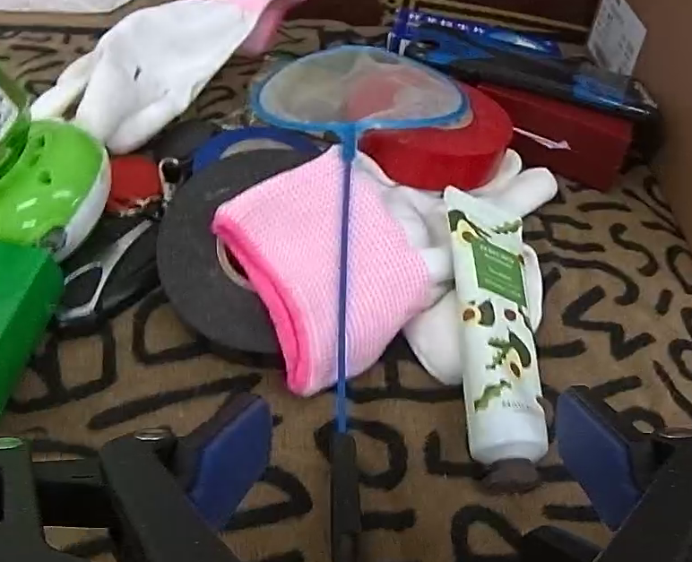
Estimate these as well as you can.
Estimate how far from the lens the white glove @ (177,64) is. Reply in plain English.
The white glove @ (177,64) has a depth from the camera of 30.9 centimeters.

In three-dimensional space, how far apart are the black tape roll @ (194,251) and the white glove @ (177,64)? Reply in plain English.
Taking depth into account, the black tape roll @ (194,251) and the white glove @ (177,64) are 13.0 centimeters apart.

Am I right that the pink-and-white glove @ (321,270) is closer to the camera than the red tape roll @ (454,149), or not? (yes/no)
yes

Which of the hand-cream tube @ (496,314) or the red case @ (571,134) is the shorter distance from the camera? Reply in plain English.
Of the hand-cream tube @ (496,314) and the red case @ (571,134), the shallower in depth is the hand-cream tube.

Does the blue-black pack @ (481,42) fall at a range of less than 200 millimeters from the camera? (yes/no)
no

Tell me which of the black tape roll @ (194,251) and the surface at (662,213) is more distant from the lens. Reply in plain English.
Comparing the surface at (662,213) and the black tape roll @ (194,251), the more distant object is the surface at (662,213).

